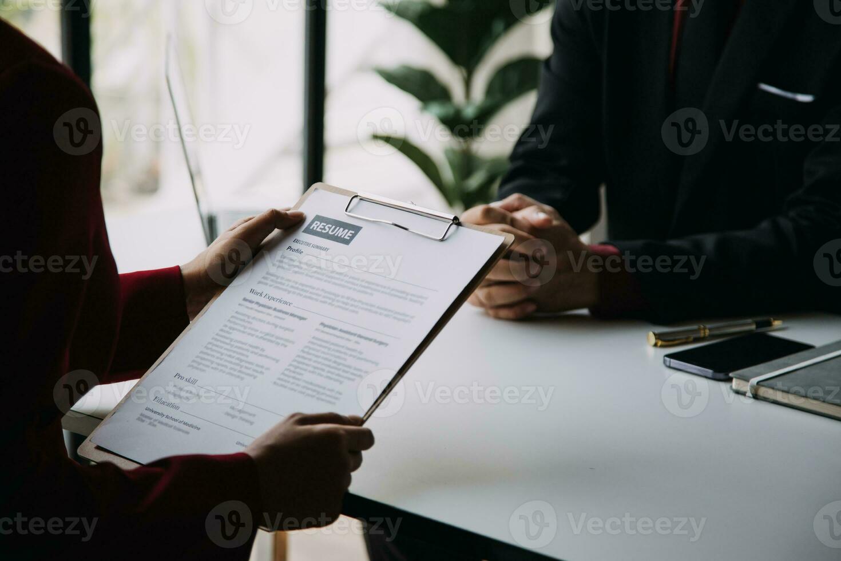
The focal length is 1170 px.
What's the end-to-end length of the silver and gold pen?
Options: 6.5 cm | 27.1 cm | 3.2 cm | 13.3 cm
13.3 cm
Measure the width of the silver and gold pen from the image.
1.0 cm
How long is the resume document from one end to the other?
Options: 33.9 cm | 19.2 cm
33.9 cm
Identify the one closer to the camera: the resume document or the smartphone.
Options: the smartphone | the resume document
the resume document
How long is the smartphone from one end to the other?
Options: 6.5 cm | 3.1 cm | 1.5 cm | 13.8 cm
13.8 cm
